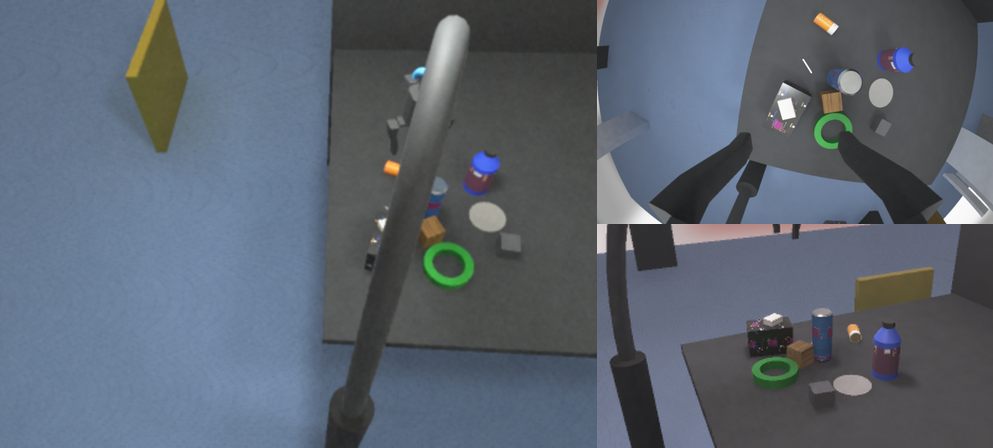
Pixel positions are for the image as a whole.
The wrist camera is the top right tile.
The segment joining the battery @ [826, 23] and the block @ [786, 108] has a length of 9 in.
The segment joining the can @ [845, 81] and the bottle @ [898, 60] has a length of 6 in.
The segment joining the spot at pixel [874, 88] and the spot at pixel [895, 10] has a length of 11 in.
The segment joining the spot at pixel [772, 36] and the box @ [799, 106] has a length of 8 in.
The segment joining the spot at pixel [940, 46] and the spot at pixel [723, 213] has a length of 97 in.
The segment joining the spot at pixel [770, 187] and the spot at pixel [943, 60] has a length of 60 in.
